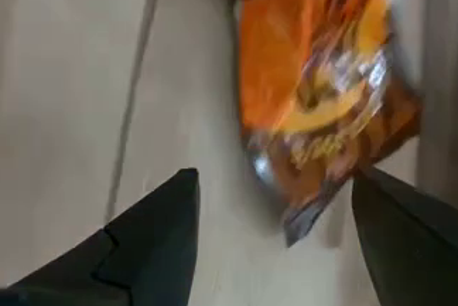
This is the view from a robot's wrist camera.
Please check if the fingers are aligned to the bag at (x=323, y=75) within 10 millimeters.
No.
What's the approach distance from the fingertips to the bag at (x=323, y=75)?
4.4 centimeters.
